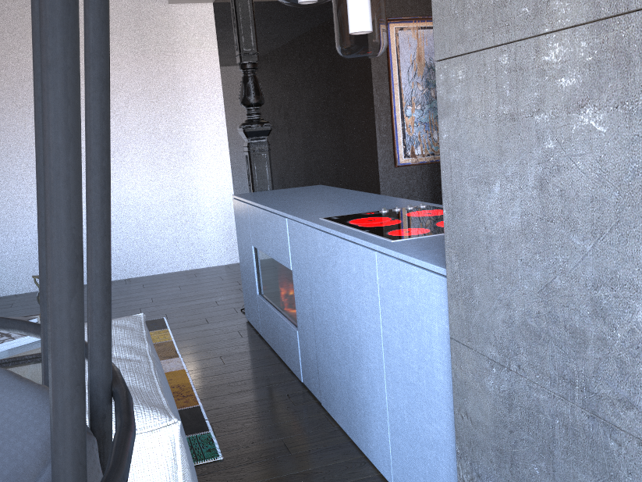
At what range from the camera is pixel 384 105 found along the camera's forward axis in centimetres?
699

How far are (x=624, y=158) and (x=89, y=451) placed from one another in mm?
972

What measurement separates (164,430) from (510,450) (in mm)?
748

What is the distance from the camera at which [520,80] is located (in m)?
1.30

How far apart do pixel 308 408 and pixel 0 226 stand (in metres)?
4.15

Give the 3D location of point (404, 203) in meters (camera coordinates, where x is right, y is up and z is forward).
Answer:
(0.39, 0.17, 3.19)

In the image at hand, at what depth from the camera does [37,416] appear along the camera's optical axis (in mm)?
314

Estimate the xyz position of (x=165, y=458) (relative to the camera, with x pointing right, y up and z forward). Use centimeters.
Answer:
(-32, -44, 141)

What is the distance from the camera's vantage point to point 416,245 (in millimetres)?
2087

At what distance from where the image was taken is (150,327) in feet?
15.1

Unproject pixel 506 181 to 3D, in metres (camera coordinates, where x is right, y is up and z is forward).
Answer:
(0.37, 0.12, 1.39)

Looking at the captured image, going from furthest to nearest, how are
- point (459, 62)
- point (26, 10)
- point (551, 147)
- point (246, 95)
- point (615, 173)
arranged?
point (26, 10)
point (246, 95)
point (459, 62)
point (551, 147)
point (615, 173)

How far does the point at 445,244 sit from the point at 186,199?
510cm

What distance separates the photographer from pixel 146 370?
5.87ft

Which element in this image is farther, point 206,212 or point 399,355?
point 206,212

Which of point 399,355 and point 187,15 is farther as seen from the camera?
point 187,15

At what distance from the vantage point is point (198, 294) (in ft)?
18.1

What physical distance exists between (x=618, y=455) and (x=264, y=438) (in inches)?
72.3

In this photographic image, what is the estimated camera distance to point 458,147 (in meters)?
1.56

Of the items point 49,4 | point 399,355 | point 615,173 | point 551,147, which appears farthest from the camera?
point 399,355

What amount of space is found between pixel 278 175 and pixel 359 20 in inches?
340

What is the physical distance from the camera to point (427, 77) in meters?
7.04

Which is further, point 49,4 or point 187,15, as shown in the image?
point 187,15
